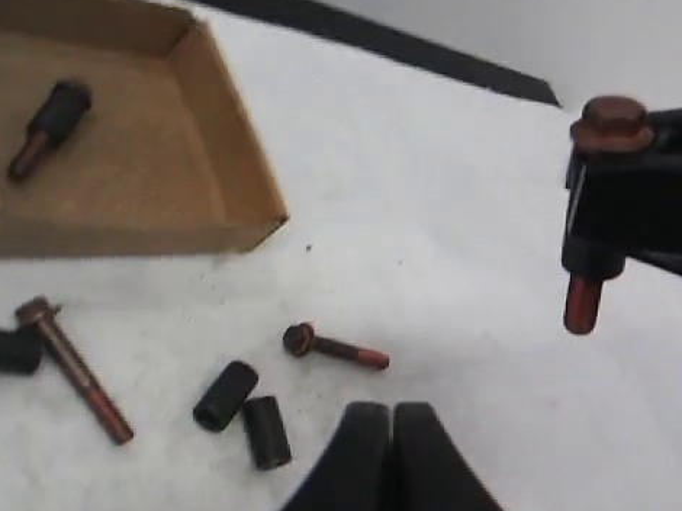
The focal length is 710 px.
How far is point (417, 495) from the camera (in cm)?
8.7
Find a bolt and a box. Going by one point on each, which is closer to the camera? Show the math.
Bolt: pixel (38, 314), depth ≈ 30.7 cm
Box: pixel (160, 173), depth ≈ 41.2 cm
Compare the depths: 30.7 < 41.2
Answer: bolt
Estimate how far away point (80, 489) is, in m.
0.295
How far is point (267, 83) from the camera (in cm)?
52.4
